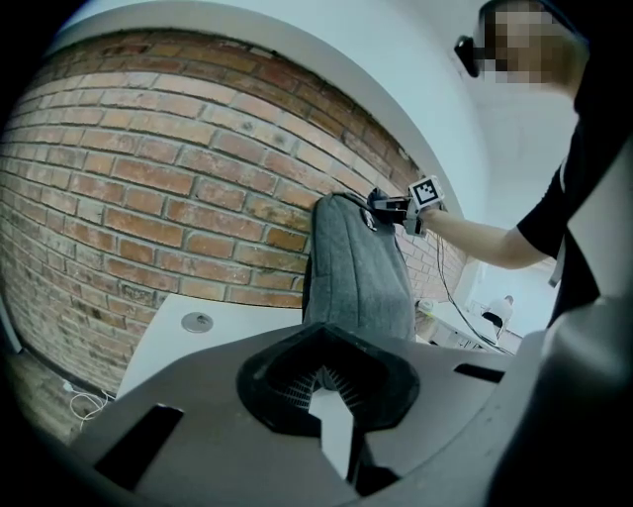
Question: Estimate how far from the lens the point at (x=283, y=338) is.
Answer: It's about 8.3 cm away.

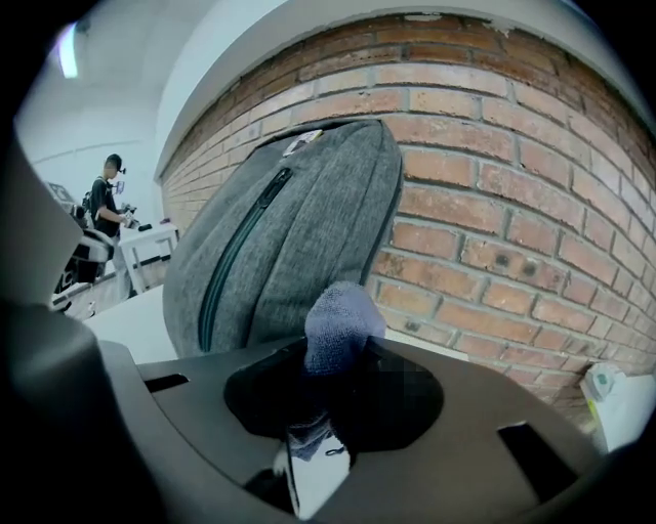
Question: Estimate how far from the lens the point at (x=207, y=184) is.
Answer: It's about 54.2 cm away.

